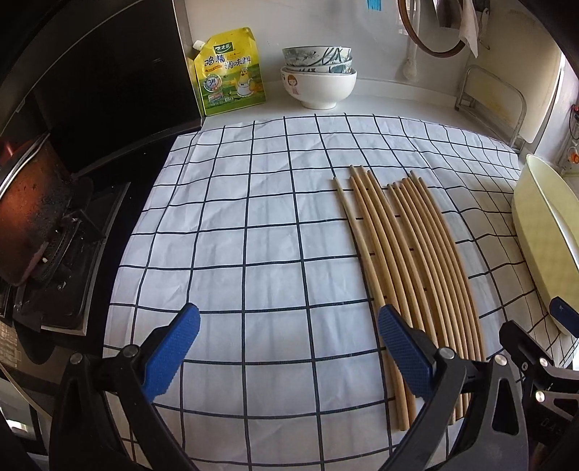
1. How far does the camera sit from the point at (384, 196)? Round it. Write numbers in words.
Twenty-one centimetres.
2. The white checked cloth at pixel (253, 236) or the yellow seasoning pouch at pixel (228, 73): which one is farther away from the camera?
The yellow seasoning pouch.
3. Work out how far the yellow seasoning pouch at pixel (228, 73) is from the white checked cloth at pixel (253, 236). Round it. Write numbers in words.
Thirty-five centimetres.
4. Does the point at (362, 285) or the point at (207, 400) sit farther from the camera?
The point at (362, 285).
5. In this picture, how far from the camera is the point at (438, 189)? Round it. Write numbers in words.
Twenty-one centimetres.
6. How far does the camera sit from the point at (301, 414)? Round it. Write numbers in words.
Eleven centimetres.
